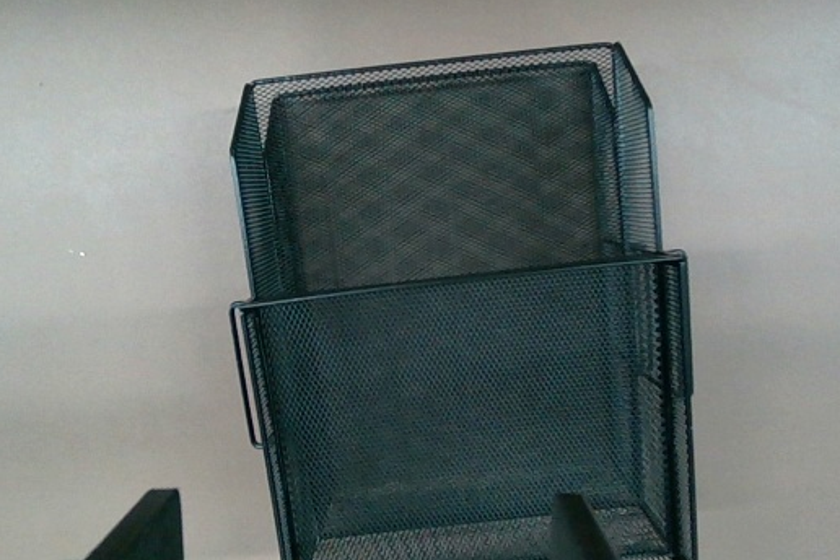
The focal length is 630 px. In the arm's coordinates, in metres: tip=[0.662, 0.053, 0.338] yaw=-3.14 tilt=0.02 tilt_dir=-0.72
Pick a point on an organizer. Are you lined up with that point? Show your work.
Organizer: at (463, 326)
Where the gripper would land: (401, 312)
Error right in the image ≈ 0.047 m
Error up in the image ≈ -0.011 m
Image right, in the arm's axes = (cos(yaw), sin(yaw)) = (cos(-3.14), sin(-3.14)) = (-1.000, -0.002)
Image up, in the arm's axes = (-sin(yaw), cos(yaw)) = (0.002, -1.000)
Move = error right · image right + error up · image up = 0.047 · (-1.000, -0.002) + (-0.011) · (0.002, -1.000) = (-0.047, 0.011) m
Goal = tip + move = (0.662, 0.053) + (-0.047, 0.011) = (0.615, 0.064) m
Length of the move = √((-0.047)² + 0.011²) = 0.048 m
Lined up (within 0.02 m)? 0.048 ≥ 0.02, so no
